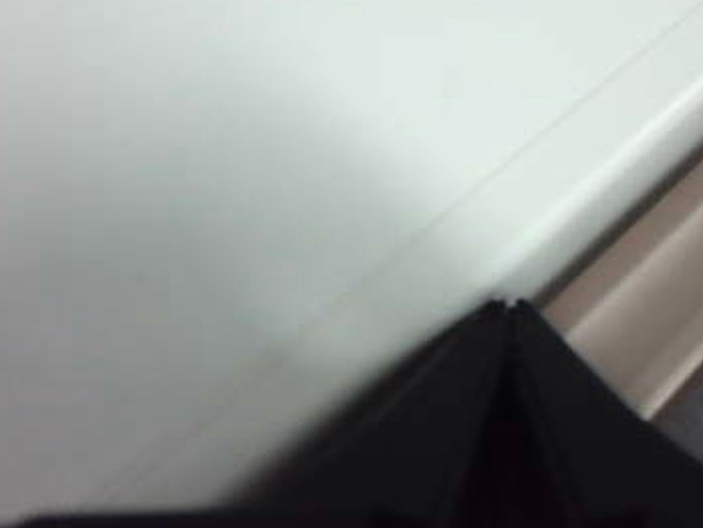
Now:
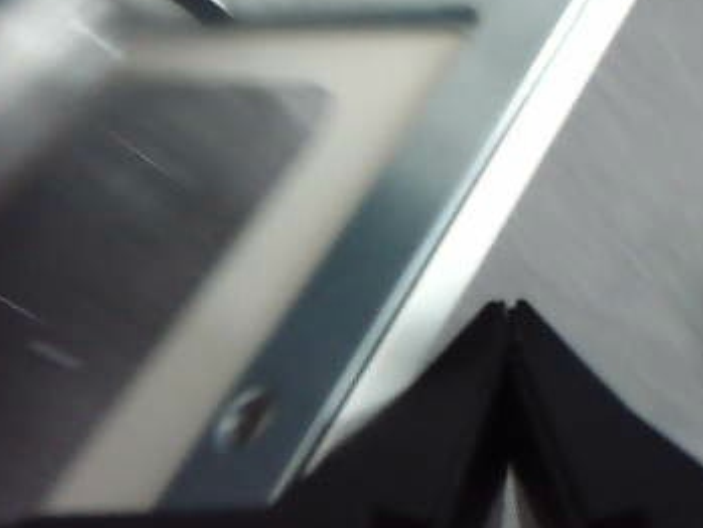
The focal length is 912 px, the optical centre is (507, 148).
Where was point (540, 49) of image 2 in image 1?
out of view
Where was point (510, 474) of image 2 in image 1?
on the gripper
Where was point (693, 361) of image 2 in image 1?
out of view
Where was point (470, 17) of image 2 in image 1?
out of view
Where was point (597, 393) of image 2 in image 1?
on the gripper
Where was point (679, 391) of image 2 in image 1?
out of view
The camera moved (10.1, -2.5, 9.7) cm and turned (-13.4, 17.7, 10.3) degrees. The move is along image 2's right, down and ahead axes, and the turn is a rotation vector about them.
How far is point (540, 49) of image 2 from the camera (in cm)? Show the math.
In image 1: out of view, so can't triangulate
Depth ≈ 13.2 cm
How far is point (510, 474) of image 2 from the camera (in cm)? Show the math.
In image 1: it moves with the camera, so can't triangulate
Depth ≈ 12.0 cm
